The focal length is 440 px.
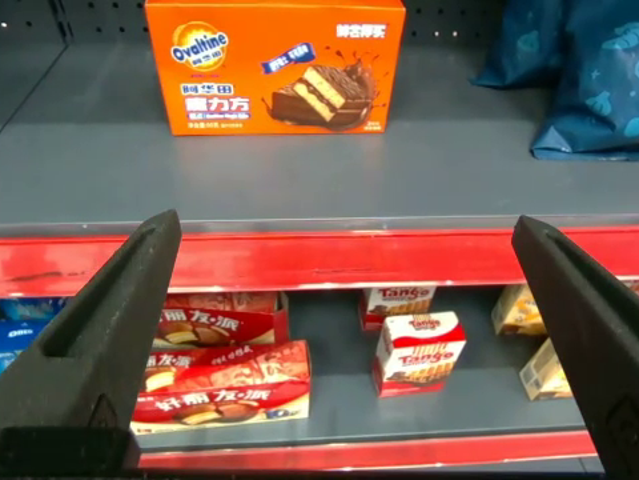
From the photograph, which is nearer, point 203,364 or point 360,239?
point 360,239

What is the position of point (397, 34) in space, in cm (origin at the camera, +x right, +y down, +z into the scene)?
(5.2, -13.7, 29.0)

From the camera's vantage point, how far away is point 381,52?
29.9 centimetres

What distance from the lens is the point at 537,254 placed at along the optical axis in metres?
0.112

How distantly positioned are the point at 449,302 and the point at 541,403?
193 mm

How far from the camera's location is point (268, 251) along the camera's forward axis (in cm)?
28.0

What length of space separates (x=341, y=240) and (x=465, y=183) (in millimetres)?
106

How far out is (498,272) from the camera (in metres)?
0.313

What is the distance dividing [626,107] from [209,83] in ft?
0.962

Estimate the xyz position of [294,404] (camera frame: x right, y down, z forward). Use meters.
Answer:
(-0.030, 0.206, 0.548)

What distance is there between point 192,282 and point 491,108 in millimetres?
303

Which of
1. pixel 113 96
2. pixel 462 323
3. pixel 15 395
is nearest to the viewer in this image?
pixel 15 395

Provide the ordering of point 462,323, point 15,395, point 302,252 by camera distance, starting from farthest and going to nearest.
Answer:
point 462,323, point 302,252, point 15,395

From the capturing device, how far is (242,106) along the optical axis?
0.321m

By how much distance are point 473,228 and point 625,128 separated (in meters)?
0.136

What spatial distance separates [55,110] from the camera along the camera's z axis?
35.9cm

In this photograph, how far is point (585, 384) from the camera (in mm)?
91

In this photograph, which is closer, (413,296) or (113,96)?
(113,96)

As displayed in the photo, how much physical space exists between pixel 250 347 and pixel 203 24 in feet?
1.245

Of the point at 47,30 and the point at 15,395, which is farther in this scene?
the point at 47,30

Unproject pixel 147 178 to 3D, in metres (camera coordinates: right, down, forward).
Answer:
(-0.119, -0.043, 0.302)

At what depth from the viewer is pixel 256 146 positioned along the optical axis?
332 mm

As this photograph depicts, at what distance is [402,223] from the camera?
28.8 centimetres
